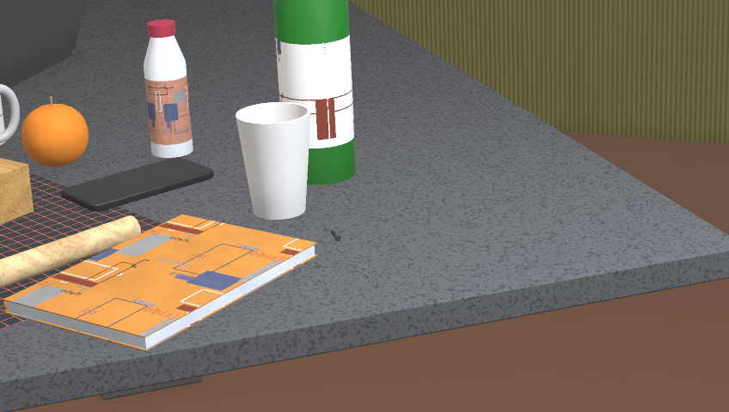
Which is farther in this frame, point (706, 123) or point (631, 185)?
point (706, 123)

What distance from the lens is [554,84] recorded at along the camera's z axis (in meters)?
4.771

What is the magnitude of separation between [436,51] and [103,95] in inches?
112.95

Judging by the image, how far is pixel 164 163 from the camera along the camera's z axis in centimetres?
178.5

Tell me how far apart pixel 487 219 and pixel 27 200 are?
46.3cm

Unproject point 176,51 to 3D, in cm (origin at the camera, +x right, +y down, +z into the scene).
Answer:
(-20.4, -16.8, 180.3)

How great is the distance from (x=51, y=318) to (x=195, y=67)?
0.830m

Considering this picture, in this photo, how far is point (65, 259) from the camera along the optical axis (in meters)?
1.523

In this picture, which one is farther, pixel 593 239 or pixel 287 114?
pixel 287 114

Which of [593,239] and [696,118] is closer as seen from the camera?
[593,239]

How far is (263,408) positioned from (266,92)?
128.4 cm

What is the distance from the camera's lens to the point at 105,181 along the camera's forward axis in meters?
1.736

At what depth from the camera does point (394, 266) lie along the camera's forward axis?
1.502 meters

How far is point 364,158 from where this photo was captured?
5.901 ft

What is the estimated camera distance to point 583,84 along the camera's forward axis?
473.6cm

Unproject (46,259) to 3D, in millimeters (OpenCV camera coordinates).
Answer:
(-288, 49, 1508)

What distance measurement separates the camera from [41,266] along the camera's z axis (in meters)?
1.505
